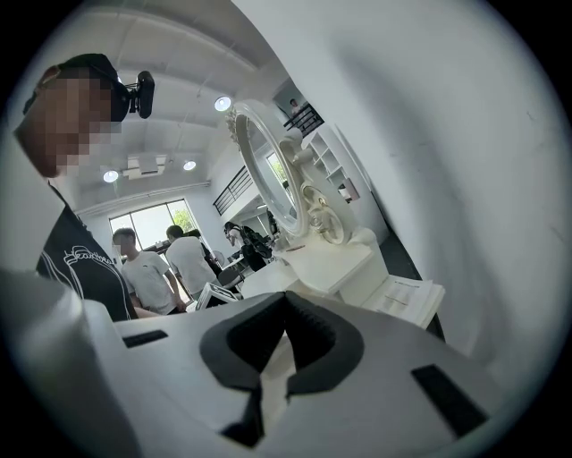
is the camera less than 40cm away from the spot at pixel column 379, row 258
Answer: yes
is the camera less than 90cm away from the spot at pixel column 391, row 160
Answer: yes
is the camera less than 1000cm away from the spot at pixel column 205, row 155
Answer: yes
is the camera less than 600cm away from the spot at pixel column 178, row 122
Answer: yes
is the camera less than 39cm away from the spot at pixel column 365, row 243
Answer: yes
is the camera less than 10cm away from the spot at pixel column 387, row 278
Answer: no
